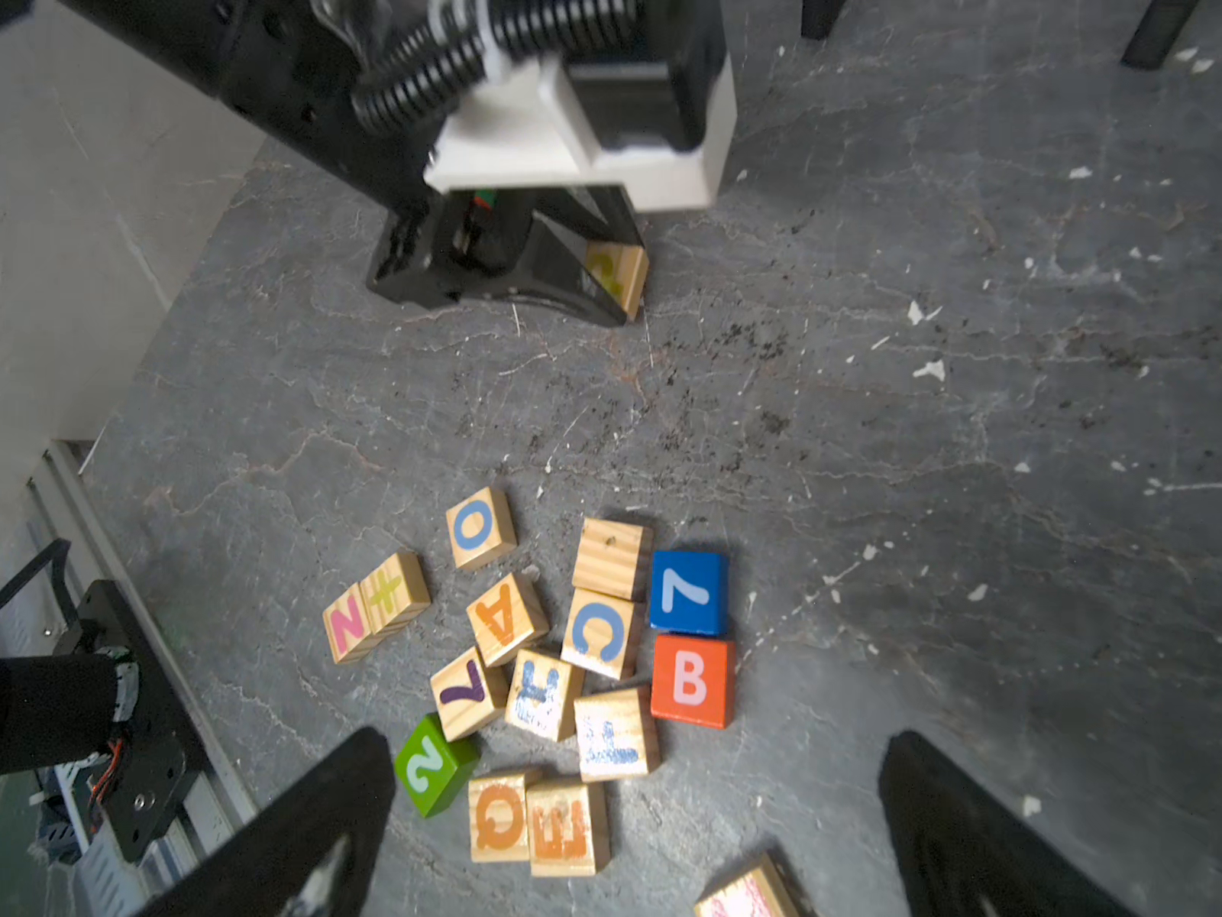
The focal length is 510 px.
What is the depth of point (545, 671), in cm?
22.5
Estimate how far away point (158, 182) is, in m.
0.486
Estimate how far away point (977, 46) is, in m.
0.228
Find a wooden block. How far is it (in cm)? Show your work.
Pixel: (617, 737)
Edges: (578, 737), (655, 729)
Apparent size = √((655 − 578)² + (737 − 729)²) = 77 px
True size ≈ 3.2 cm
Distance = focal length × true size / apparent size = 510 × 3.2 / 77 = 21.2 cm
